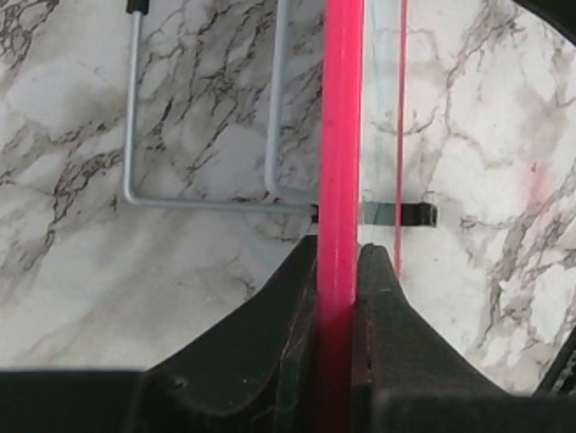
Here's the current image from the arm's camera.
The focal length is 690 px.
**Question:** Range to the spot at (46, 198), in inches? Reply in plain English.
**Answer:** The camera sees the spot at (46, 198) at a depth of 12.7 inches.

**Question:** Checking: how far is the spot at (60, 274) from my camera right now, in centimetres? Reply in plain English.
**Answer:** Relative to the camera, the spot at (60, 274) sits at a depth of 32.7 centimetres.

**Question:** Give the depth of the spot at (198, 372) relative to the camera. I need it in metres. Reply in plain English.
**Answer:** Measured from the camera, the spot at (198, 372) is 0.082 metres away.

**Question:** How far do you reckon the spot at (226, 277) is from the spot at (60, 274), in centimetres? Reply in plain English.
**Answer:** Between the spot at (226, 277) and the spot at (60, 274), the distance is 8.0 centimetres.

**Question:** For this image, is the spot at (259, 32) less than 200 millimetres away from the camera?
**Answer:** No.

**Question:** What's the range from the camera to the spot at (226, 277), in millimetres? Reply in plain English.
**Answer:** The depth of the spot at (226, 277) is 361 millimetres.

